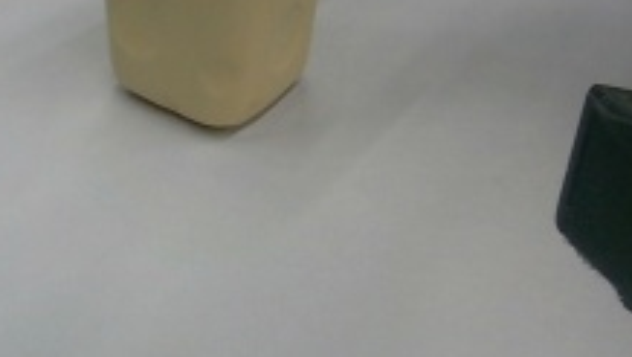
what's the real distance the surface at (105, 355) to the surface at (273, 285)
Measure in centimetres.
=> approximately 6.4 cm
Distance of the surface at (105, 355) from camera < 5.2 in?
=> no
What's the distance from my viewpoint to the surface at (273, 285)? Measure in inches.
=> approximately 9.0 in
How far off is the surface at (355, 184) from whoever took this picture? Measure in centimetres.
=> approximately 27.8 cm
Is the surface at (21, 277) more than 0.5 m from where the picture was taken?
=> no
